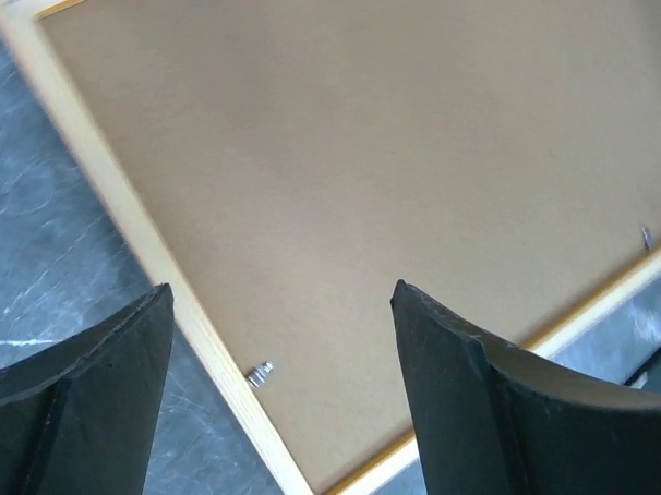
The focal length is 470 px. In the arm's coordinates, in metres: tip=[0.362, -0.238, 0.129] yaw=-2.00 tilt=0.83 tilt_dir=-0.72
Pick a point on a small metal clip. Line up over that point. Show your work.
Small metal clip: pixel (255, 377)
Spot straight below the gripper: (221, 248)
Offset right in the picture: about 0.020 m
Offset up in the picture: about -0.079 m
Picture right, in the arm's axes = (cos(yaw), sin(yaw)) = (cos(-2.00), sin(-2.00)) = (-0.416, -0.909)
Picture up, in the arm's axes = (-sin(yaw), cos(yaw)) = (0.909, -0.416)
Move = offset right * picture right + offset up * picture up = 0.020 * (-0.416, -0.909) + (-0.079) * (0.909, -0.416) = (-0.080, 0.015) m
New position = tip + move = (0.362, -0.238) + (-0.080, 0.015) = (0.282, -0.223) m
Length of the move = sqrt((-0.080)^2 + 0.015^2) = 0.081 m
Already lined up (within 0.02 m)? 0.081 >= 0.02, so no
